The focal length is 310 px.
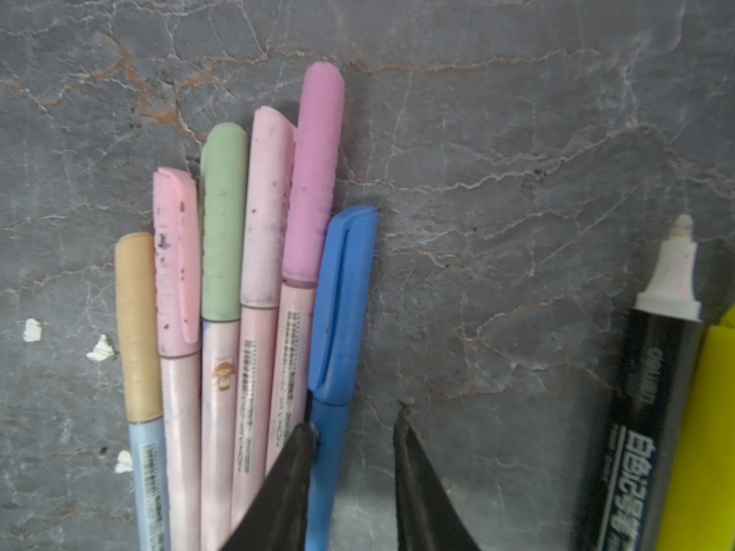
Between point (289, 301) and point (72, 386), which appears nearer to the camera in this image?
point (289, 301)

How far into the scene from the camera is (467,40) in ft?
0.326

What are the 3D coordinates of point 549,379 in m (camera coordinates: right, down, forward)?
(0.057, 0.031, 0.104)

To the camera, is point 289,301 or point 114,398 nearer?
point 289,301

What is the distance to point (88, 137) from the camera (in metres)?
0.107

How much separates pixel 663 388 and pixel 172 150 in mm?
165

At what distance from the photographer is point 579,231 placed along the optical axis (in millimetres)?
101

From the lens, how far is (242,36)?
10.3 cm

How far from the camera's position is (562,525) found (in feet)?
0.349

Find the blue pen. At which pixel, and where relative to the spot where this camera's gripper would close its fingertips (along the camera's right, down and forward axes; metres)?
(330, 477), offset (-0.005, 0.011, 0.003)

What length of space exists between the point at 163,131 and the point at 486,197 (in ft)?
0.374

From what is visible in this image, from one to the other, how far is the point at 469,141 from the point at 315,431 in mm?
98

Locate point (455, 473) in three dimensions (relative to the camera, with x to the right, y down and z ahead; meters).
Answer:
(0.029, 0.061, 0.107)

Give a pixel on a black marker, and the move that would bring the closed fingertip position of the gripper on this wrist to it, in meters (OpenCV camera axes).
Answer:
(646,429), offset (0.082, -0.008, -0.005)

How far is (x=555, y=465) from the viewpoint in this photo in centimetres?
10.6

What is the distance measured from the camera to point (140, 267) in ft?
0.319

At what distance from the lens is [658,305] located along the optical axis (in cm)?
9.1

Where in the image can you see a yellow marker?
[722,429]

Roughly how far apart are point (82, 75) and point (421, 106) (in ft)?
0.404
